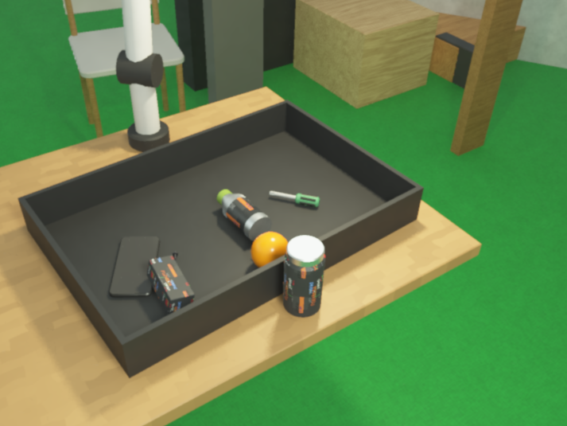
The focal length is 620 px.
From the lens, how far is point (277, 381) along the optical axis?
1923 millimetres

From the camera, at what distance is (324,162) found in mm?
1306

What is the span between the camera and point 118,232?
1.12 m

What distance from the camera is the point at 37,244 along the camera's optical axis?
1084mm

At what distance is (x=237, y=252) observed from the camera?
108.6 cm

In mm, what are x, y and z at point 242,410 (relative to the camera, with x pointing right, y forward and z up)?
(-123, 1841, -588)

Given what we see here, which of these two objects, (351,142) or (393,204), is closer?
(393,204)

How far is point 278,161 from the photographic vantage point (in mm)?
1307

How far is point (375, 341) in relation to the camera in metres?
2.06

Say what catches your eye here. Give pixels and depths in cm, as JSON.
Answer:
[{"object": "box", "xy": [169, 283], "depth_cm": 96.2}, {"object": "jar", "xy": [303, 276], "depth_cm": 91.2}, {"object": "bottle", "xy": [244, 214], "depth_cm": 109.3}, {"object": "screwdriver", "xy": [299, 198], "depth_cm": 118.2}]

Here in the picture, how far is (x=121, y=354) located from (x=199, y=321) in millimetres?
121

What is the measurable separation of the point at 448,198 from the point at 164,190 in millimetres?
1735

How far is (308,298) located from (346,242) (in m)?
0.15

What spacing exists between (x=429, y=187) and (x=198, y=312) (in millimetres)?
2000

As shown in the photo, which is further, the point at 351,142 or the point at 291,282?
the point at 351,142

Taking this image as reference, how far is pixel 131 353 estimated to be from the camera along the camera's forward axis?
0.85m

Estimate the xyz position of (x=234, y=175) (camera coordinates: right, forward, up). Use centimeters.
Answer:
(-10.1, 126.3, 7.6)

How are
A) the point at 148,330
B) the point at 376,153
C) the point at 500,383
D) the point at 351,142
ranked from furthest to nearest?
1. the point at 376,153
2. the point at 500,383
3. the point at 351,142
4. the point at 148,330
